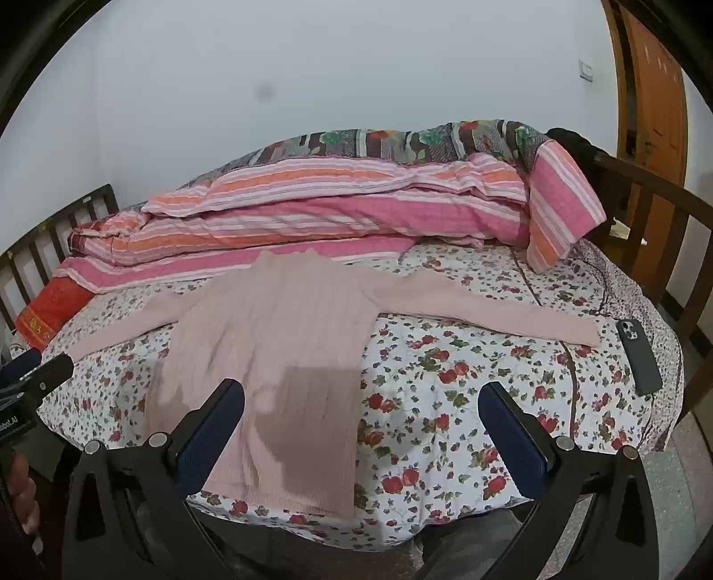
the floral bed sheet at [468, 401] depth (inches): 11
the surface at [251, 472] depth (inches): 10
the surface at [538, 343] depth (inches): 13
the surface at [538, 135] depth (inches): 18
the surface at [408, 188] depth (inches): 24
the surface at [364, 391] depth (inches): 12
